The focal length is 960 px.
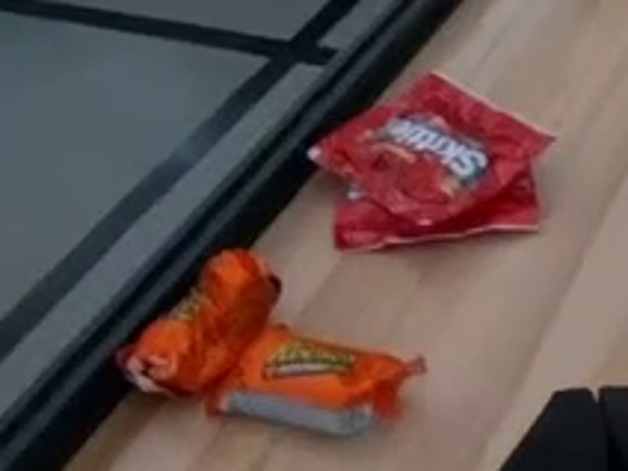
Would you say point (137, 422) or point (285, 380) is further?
point (137, 422)

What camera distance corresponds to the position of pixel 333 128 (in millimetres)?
438

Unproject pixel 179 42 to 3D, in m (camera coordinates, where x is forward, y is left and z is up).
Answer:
(2.340, 0.299, 0.445)

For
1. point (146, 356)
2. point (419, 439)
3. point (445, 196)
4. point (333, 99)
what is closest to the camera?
point (419, 439)

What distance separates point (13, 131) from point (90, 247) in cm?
50.1

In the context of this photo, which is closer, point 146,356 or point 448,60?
point 146,356

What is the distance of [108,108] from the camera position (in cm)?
219.5

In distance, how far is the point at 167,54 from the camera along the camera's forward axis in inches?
91.23

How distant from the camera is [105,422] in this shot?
353mm

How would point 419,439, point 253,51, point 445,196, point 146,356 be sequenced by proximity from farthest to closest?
1. point 253,51
2. point 445,196
3. point 146,356
4. point 419,439

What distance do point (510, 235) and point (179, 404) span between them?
0.138 meters

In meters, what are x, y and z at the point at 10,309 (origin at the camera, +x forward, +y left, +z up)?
(1.778, 0.512, -0.131)

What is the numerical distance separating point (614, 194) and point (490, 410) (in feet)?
0.376

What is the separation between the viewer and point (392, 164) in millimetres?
386

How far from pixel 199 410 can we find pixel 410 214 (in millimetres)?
106

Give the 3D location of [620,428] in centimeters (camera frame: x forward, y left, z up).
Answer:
(8.8, -2.9, -1.8)

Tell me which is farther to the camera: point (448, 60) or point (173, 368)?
point (448, 60)

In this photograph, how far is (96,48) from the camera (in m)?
2.416

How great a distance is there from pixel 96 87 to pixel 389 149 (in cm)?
196.9

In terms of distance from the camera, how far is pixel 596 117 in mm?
413

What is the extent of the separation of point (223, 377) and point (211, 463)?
3.0 cm

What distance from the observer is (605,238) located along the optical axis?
1.167 ft

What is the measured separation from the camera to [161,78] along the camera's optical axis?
7.359 feet
